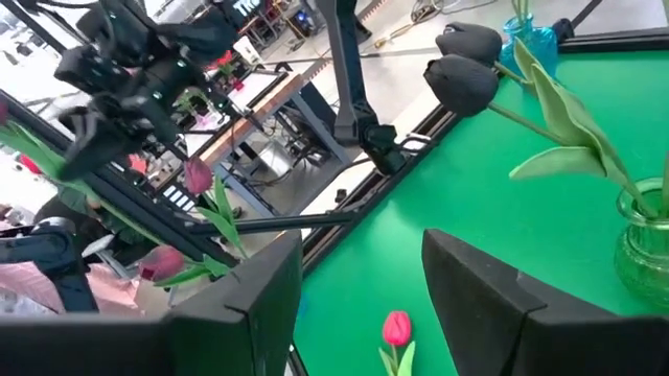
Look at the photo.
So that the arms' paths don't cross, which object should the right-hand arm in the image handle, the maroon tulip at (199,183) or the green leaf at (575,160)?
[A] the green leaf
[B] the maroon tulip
A
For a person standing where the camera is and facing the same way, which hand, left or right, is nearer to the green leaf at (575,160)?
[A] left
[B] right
B
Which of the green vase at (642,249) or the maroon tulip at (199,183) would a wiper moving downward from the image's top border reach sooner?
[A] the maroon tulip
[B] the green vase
A
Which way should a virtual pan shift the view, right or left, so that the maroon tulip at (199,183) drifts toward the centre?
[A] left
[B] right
A
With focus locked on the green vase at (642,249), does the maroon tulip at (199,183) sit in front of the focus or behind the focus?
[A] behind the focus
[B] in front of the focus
A
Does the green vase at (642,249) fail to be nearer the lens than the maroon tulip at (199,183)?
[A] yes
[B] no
B
